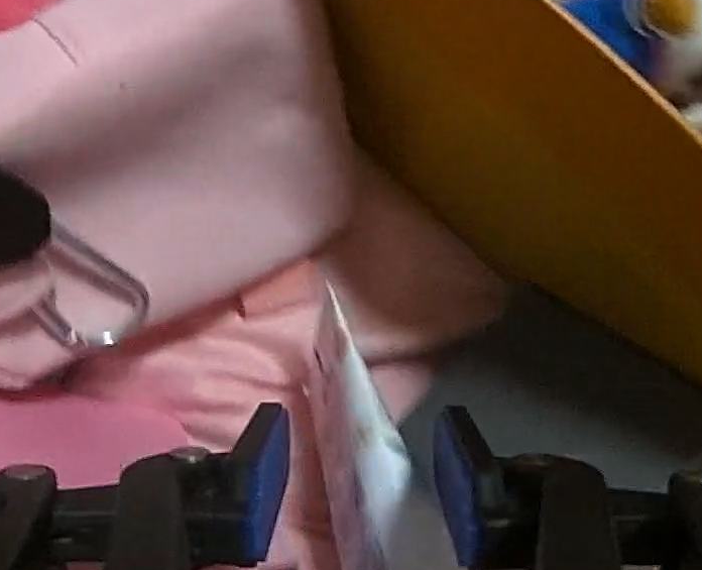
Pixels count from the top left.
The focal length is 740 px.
Q1. Which one is more distant from the lens: the point at (671,516) or the point at (407,160)? Tell me briefly.
A1. The point at (407,160).

Q2. Which one is more distant from the lens: the point at (683,96) or the point at (545,143)? Tell me briefly.
A2. The point at (683,96).

Q3. Which one is more distant from the lens: the point at (133,535) or the point at (624,402)? Tell me briefly.
A3. The point at (624,402).

